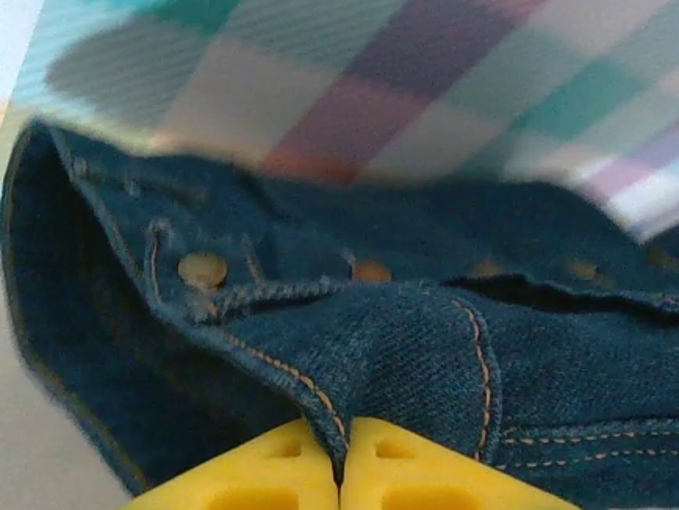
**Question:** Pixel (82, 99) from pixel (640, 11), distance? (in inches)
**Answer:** 14.4

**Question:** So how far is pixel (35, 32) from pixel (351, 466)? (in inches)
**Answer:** 12.2

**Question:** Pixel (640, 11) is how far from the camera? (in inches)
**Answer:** 15.9

